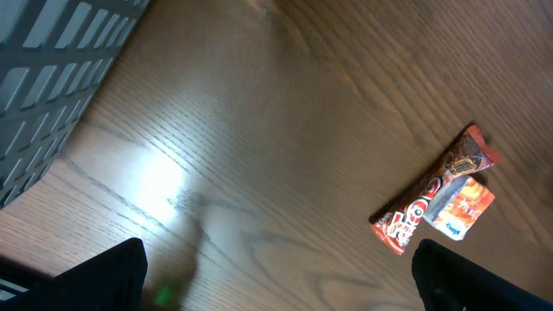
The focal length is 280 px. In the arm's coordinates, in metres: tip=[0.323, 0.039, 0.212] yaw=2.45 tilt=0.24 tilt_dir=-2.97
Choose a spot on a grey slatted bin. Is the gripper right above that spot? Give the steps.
Grey slatted bin: pixel (64, 35)
Going straight down, the gripper lands at: (245, 131)
Offset right in the picture ~ -0.101 m
Offset up in the picture ~ 0.078 m
Picture right, in the arm's axes = (cos(yaw), sin(yaw)) = (cos(2.45), sin(2.45)) = (-0.770, 0.638)
Picture up, in the arm's axes = (-sin(yaw), cos(yaw)) = (-0.638, -0.770)
Move = offset right * picture right + offset up * picture up = -0.101 * (-0.770, 0.638) + 0.078 * (-0.638, -0.770) = (0.028, -0.124) m
Target = tip + move = (0.323, 0.039) + (0.028, -0.124) = (0.351, -0.085) m
Length of the move = sqrt(0.028**2 + (-0.124)**2) = 0.127 m
Lined up (within 0.02 m)? 0.127 >= 0.02, so no
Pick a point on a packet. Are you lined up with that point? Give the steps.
Packet: pixel (469, 155)
Going straight down, the gripper lands at: (245, 131)
Offset right in the picture ~ 0.256 m
Offset up in the picture ~ -0.027 m
Picture right, in the arm's axes = (cos(yaw), sin(yaw)) = (cos(2.45), sin(2.45)) = (-0.770, 0.638)
Picture up, in the arm's axes = (-sin(yaw), cos(yaw)) = (-0.638, -0.770)
Move = offset right * picture right + offset up * picture up = 0.256 * (-0.770, 0.638) + (-0.027) * (-0.638, -0.770) = (-0.180, 0.184) m
Target = tip + move = (0.323, 0.039) + (-0.180, 0.184) = (0.143, 0.223) m
Length of the move = sqrt((-0.180)**2 + 0.184**2) = 0.257 m
Lined up (within 0.02 m)? 0.257 >= 0.02, so no
